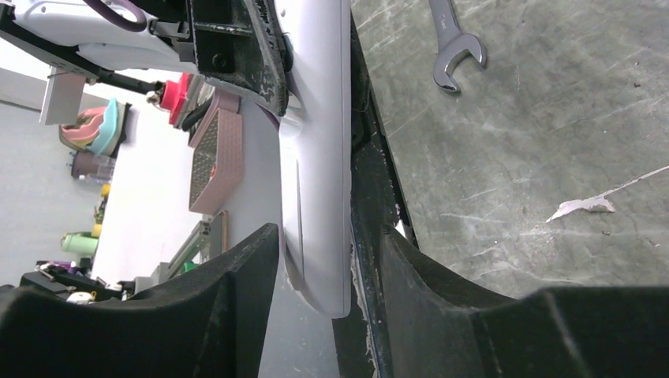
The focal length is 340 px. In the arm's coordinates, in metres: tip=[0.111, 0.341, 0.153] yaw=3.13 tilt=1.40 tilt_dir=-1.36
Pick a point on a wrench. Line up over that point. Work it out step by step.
Wrench: at (458, 43)
Going straight down, the gripper lands at: (501, 268)
Error right in the image ≈ 0.008 m (as if seen from straight overhead; perspective puts the point's pixel left of the landing spot)
Error up in the image ≈ 0.187 m
Image right, in the arm's axes = (cos(yaw), sin(yaw)) = (cos(3.13), sin(3.13)) = (-1.000, 0.012)
Image up, in the arm's axes = (-sin(yaw), cos(yaw)) = (-0.012, -1.000)
Move = error right × image right + error up × image up = 0.008 × (-1.000, 0.012) + 0.187 × (-0.012, -1.000) = (-0.010, -0.187) m
Target = tip + move = (0.111, 0.341) + (-0.010, -0.187) = (0.101, 0.154) m
Distance to move = √((-0.010)² + (-0.187)²) = 0.187 m
Already lined up (within 0.02 m)? 0.187 ≥ 0.02, so no
